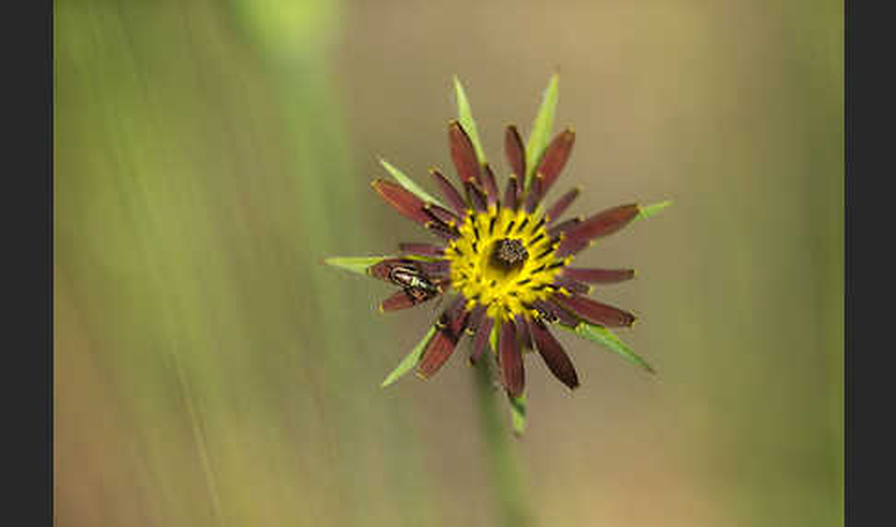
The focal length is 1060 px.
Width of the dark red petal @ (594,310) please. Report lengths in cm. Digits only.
0.3

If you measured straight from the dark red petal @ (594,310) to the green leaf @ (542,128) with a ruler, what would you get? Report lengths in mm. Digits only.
29

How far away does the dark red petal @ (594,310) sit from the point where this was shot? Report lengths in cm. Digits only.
16.2

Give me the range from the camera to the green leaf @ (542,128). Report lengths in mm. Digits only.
162

